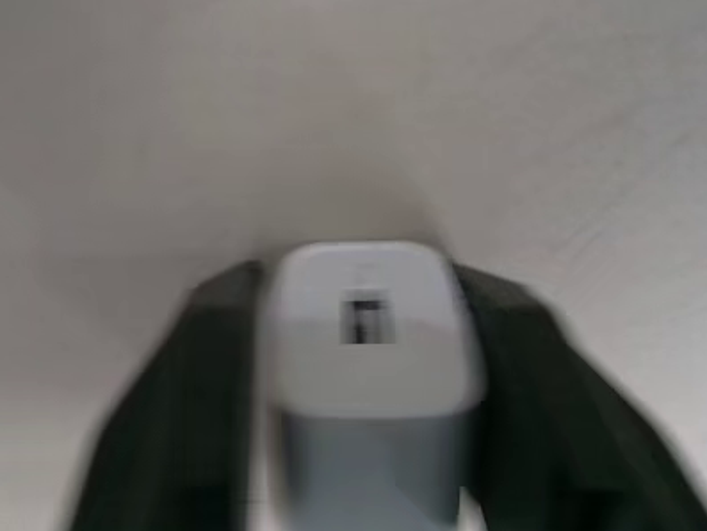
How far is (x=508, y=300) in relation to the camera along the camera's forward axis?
0.304 ft

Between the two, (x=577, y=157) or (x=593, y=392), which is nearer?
(x=593, y=392)

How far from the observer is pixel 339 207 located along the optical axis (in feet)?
0.33

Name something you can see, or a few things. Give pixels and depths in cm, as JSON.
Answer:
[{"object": "small boxy white charger", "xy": [369, 339], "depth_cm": 8.8}]

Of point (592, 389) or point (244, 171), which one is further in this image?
point (244, 171)

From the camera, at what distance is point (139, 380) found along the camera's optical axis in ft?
0.25

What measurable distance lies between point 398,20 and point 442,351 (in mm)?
41

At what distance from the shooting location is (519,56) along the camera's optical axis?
0.09 m

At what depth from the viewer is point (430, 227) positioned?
102 mm

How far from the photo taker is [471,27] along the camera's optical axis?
0.09m

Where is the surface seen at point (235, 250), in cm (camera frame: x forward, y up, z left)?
(10.1, 0.2, 1.7)

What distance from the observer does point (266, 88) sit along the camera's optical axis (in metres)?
0.09

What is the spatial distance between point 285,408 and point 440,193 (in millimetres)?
39

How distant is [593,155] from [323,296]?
42 millimetres

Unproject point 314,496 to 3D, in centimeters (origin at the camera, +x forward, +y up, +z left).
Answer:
(8.2, -2.7, 0.5)

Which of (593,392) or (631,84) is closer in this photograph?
(593,392)

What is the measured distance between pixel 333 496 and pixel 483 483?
0.057 feet

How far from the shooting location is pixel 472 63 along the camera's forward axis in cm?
9.1
